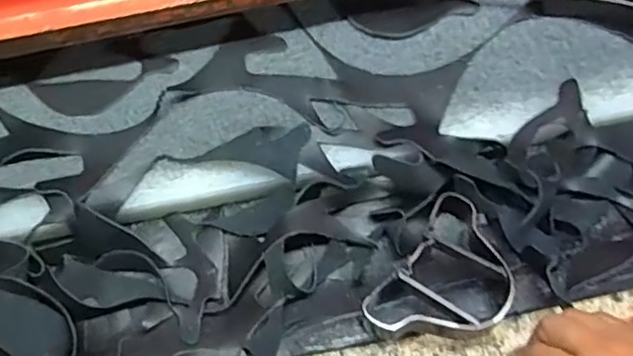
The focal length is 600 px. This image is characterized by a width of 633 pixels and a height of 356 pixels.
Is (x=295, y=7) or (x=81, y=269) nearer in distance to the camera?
(x=81, y=269)

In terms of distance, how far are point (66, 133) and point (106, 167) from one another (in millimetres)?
48

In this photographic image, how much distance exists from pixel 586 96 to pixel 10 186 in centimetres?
49.8

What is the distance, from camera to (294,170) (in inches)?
20.13

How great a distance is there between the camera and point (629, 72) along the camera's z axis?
548 mm

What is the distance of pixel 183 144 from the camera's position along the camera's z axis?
518 mm

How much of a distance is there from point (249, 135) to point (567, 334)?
0.282 metres

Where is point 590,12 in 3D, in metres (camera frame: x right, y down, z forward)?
(0.245, -0.148, 0.549)

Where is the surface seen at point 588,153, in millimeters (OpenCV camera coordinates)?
(237, -21, 530)

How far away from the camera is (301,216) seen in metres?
0.504

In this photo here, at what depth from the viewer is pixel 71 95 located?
533mm

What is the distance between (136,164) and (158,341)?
15.1 centimetres

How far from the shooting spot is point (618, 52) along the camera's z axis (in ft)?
1.812

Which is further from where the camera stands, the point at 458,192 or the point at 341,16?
the point at 341,16

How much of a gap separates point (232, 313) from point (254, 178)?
0.114 m

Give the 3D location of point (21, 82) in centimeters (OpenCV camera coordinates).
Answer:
(-26.6, -8.7, 54.0)

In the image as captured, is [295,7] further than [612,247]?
Yes

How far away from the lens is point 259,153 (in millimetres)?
501

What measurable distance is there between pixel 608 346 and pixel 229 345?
27.4 cm

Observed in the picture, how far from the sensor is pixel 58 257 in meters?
0.499

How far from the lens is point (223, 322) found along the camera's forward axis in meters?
0.488
